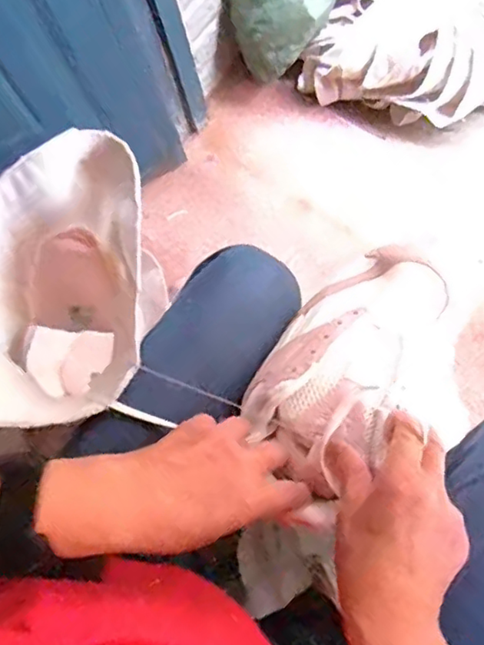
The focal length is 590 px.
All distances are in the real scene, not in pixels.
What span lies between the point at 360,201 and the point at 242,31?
0.341 meters

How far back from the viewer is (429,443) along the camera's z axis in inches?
14.47

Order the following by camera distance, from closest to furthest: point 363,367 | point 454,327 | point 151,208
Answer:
point 363,367 → point 454,327 → point 151,208

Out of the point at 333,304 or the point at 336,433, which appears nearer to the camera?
the point at 336,433

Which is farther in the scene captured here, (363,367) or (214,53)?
(214,53)

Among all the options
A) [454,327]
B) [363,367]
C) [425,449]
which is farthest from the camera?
[454,327]

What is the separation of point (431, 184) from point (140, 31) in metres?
0.538

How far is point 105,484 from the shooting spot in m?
0.332

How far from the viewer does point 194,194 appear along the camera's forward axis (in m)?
1.037

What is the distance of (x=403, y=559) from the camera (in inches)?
12.31

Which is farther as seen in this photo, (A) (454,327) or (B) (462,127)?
(B) (462,127)

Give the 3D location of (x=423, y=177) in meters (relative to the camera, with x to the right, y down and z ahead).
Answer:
(0.323, -0.258, 1.035)

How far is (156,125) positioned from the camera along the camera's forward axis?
0.992 meters

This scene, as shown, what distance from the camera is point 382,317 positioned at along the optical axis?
0.435 m

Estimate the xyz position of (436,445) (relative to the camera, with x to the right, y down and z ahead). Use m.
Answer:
(0.123, 0.077, 0.368)

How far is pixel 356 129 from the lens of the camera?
1.079m

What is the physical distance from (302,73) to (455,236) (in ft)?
1.396

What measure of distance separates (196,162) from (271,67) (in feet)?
0.688

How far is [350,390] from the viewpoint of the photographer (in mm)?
395

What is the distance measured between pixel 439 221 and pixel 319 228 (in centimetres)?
20.7

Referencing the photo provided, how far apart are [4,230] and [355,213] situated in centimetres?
66.5

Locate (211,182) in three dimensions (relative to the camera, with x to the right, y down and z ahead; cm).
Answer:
(-5.2, -24.4, 103.8)

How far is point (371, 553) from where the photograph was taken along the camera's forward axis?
0.322 m
